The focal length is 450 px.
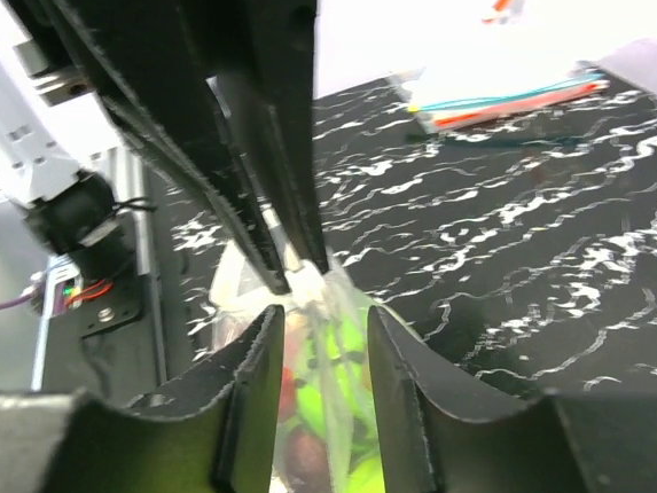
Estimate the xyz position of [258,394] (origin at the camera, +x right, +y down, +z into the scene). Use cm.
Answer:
(-1.6, 3.3, 10.0)

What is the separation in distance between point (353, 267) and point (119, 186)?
416 mm

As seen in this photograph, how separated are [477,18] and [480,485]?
0.884 m

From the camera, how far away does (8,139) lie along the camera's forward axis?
1.276 ft

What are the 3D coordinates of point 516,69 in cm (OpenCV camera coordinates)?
(28.5, -26.9, 68.2)

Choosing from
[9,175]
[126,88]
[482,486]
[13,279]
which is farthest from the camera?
[13,279]

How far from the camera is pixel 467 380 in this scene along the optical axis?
3.39 inches

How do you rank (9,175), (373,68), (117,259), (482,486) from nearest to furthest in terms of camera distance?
(482,486) < (9,175) < (117,259) < (373,68)

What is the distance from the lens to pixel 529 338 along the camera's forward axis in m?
0.410

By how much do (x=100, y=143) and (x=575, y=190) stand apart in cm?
73.6

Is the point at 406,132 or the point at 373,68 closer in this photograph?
the point at 406,132

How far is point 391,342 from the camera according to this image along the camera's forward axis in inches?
4.24

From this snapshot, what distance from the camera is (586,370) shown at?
381 mm

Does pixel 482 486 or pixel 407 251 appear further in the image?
pixel 407 251

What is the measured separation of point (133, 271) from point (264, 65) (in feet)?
1.629

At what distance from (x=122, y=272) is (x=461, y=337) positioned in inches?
15.69

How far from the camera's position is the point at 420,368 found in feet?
0.296

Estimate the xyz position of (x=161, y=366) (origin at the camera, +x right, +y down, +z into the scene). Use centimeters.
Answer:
(-17.2, 12.3, 45.7)

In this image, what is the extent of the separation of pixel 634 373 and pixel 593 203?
0.216 m

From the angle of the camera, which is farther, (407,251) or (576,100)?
(576,100)

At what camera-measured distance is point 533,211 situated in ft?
1.709

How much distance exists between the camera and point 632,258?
453 mm

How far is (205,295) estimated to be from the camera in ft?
1.678
